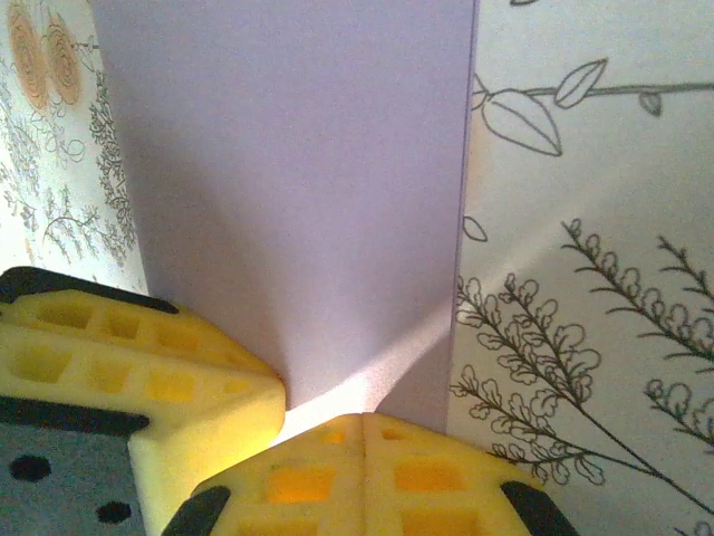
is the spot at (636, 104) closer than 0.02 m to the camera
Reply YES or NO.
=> NO.
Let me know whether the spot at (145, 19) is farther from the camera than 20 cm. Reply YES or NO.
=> NO.
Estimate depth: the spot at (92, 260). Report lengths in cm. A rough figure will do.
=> 19 cm.
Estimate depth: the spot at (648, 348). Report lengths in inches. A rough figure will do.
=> 2 in.
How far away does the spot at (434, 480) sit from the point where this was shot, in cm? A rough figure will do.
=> 7 cm.
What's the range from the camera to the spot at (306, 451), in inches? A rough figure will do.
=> 3 in.
